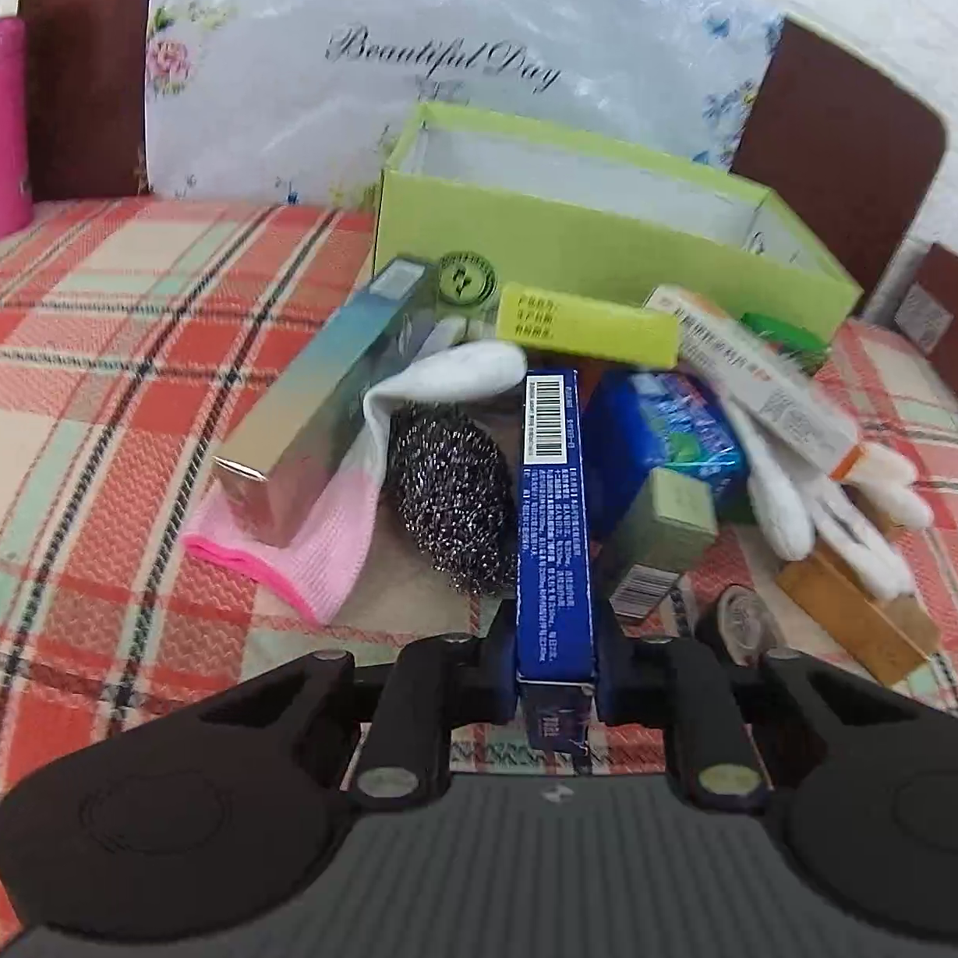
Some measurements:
1. To drag the plaid cloth @ x=107, y=340 toward the middle of the image, which side of it do you hold, left or right?
A: right B: left
A: right
2. A crop window starts centred on the image; to move it farther from the dark brown headboard @ x=848, y=146, should it slide right or left?
A: right B: left
B: left
3. If a marble started at the plaid cloth @ x=107, y=340 and rolled straight toward the right edge of the photo, would it cross the photo's centre line?
A: no B: yes
B: yes
